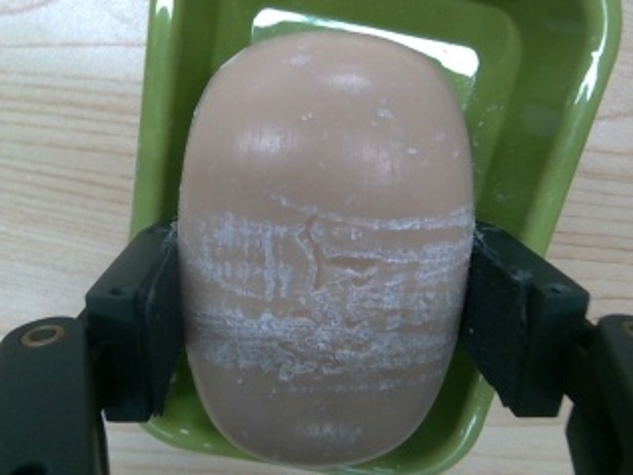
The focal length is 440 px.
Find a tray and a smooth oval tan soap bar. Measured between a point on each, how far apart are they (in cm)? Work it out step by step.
Tray: pixel (524, 48), depth ≈ 10.6 cm
Smooth oval tan soap bar: pixel (326, 196), depth ≈ 6.8 cm
Difference in the image plane ≈ 6.5 cm
Depth difference = 10.6 − 6.8 = 3.8 cm
Straight-line distance = √(difference in the image plane² + depth difference²) = √(6.5² + 3.8²) = 7.5 cm
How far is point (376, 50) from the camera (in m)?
0.07
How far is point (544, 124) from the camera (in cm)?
9.7
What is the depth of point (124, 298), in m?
0.07
